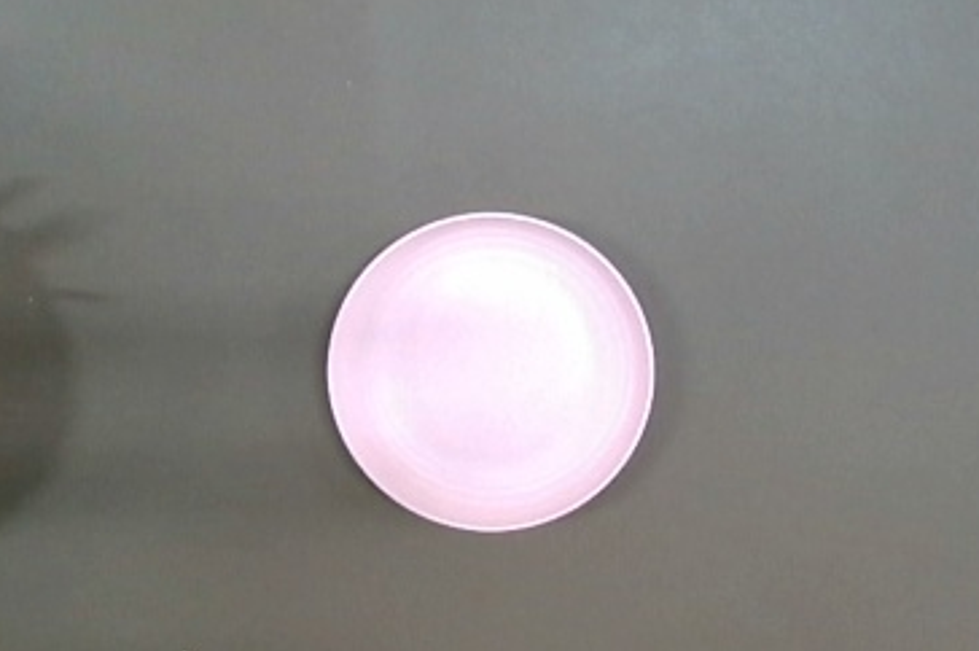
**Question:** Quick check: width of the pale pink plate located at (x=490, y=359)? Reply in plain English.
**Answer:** 196 millimetres, roughly.

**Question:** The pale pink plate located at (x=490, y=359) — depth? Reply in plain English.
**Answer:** Somewhere near 646 millimetres.

